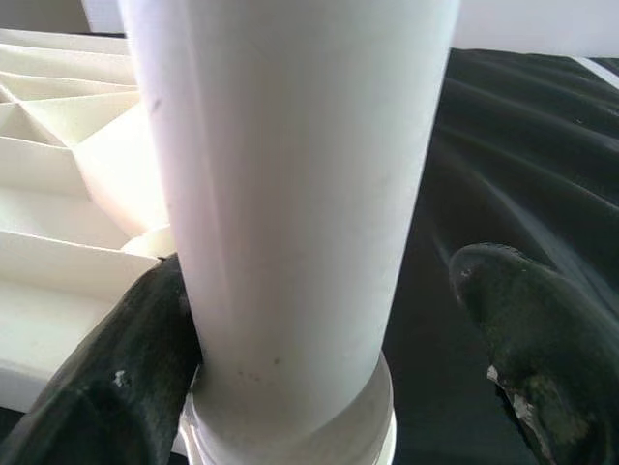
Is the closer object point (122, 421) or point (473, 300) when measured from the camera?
point (122, 421)

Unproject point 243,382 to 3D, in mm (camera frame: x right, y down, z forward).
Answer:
(-11, 26, 67)

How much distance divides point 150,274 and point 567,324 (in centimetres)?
7.4

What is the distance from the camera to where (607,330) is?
62 millimetres

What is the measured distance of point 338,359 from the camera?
66 mm

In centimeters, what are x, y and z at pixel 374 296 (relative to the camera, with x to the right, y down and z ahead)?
(1.1, 1.1, 6.3)

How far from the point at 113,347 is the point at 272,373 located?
0.025 meters

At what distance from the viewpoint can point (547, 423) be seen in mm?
66

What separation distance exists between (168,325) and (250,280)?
0.074ft

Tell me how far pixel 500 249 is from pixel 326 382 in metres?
0.048

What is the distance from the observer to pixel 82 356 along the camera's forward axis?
60mm

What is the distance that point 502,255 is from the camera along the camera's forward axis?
82 mm

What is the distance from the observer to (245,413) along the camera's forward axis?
0.233 feet

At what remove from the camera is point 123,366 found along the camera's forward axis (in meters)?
0.059

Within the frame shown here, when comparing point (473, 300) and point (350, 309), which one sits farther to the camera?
point (473, 300)

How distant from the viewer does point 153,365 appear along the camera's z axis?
0.207 ft

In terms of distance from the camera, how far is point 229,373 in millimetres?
67

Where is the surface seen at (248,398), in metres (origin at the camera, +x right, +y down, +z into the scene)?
(-0.011, 0.030, 0.068)

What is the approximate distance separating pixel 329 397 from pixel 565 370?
0.128 ft

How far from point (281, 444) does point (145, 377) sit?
0.029 meters
